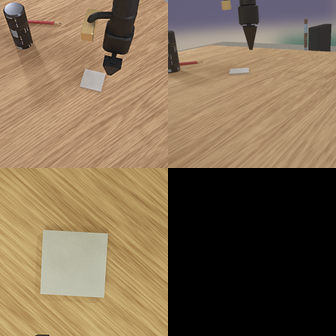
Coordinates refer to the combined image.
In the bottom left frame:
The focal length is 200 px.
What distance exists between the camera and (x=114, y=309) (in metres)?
0.186

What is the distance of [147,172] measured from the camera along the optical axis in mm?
178

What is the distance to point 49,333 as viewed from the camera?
18.9cm

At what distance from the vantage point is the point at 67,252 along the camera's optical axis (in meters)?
0.178

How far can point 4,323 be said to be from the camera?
0.189 meters

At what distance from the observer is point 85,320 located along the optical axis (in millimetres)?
187

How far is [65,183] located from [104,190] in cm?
3.6

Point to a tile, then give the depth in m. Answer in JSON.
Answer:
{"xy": [74, 263], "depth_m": 0.178}

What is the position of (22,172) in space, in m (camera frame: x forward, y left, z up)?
(0.181, 0.057, 0.074)

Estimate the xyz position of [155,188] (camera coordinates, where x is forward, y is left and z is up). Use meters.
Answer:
(0.179, -0.065, 0.058)

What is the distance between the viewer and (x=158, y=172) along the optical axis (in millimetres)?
178

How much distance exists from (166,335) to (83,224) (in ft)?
0.432

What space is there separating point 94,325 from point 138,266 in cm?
7.0

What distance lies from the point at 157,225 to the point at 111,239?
0.045 meters

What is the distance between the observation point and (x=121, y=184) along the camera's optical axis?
7.07 inches
